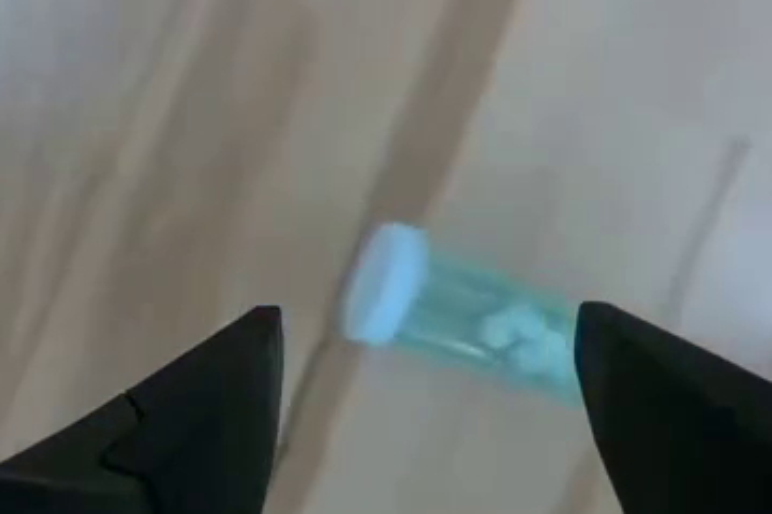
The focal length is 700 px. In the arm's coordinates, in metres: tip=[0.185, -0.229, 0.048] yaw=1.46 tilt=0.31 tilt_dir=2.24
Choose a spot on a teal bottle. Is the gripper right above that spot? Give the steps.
Teal bottle: at (465, 310)
Going straight down, the gripper lands at: (356, 264)
Offset right in the picture ≈ 0.024 m
Offset up in the picture ≈ -0.010 m
Picture right, in the arm's axes = (cos(yaw), sin(yaw)) = (cos(1.46), sin(1.46)) = (0.111, 0.994)
Picture up, in the arm's axes = (-sin(yaw), cos(yaw)) = (-0.994, 0.111)
Move = offset right × picture right + offset up × picture up = 0.024 × (0.111, 0.994) + (-0.010) × (-0.994, 0.111) = (0.013, 0.023) m
Goal = tip + move = (0.185, -0.229) + (0.013, 0.023) = (0.198, -0.206) m
Distance to move = √(0.013² + 0.023²) = 0.026 m
Lined up (within 0.02 m)? 0.026 ≥ 0.02, so no
